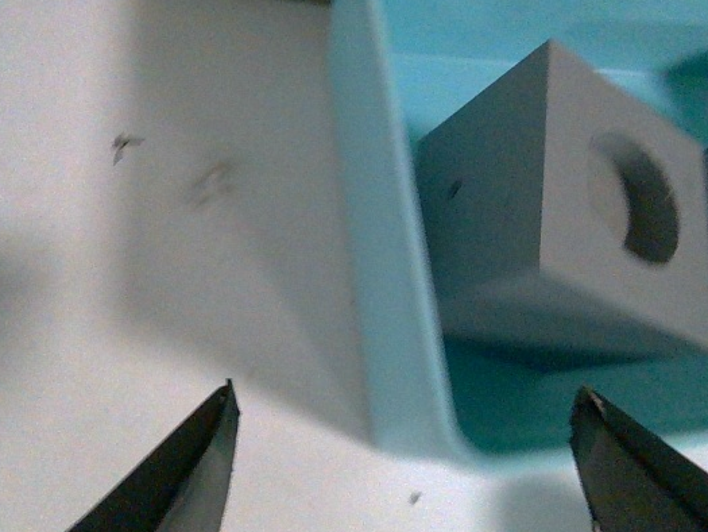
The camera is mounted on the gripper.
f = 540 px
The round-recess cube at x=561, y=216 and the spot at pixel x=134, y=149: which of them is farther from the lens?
The spot at pixel x=134, y=149

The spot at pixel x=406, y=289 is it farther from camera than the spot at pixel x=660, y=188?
Nope

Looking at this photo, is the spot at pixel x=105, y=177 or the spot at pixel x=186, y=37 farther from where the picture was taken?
The spot at pixel x=186, y=37

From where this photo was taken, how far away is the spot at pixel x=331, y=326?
Approximately 9.8 in

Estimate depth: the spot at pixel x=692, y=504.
Approximately 2.8 in

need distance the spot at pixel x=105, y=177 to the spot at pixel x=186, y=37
Approximately 3.9 in

